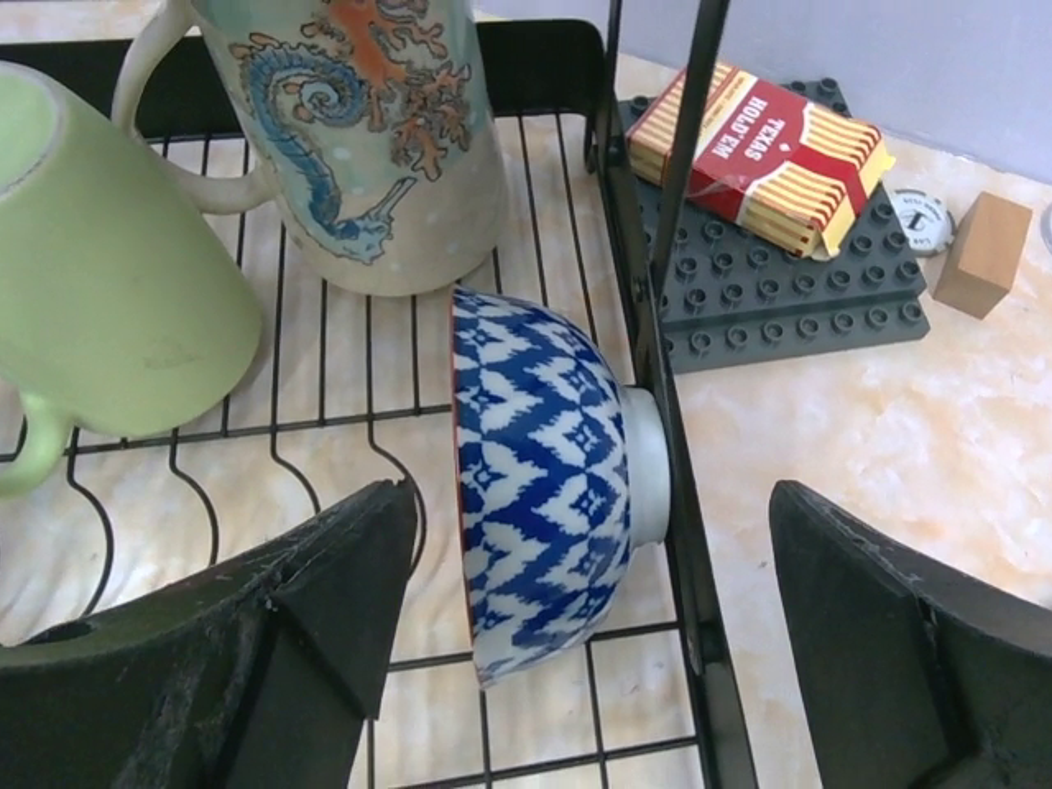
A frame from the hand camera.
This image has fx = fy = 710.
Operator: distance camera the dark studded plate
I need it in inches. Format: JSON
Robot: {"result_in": 11.8}
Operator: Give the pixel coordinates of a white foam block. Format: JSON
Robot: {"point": null}
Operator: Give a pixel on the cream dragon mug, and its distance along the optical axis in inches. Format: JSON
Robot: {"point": [370, 132], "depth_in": 8.5}
